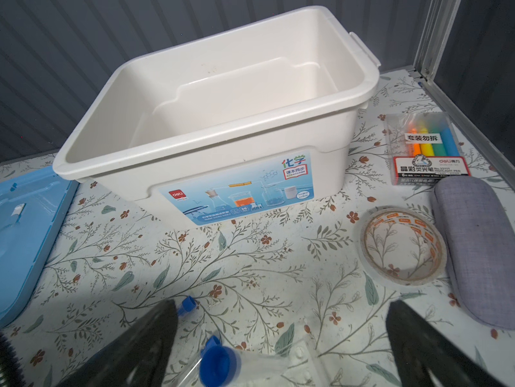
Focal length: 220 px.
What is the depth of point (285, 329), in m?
0.246
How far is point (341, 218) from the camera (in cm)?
31.0
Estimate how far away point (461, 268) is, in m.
0.220
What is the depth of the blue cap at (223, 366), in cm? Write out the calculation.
Physical size ≈ 1.7 cm
Endpoints: (200, 366), (237, 366)
Apparent size = 237 - 200 = 37 px
Distance from the camera = focal length * physical size / apparent size = 220 * 1.7 / 37 = 10.1 cm
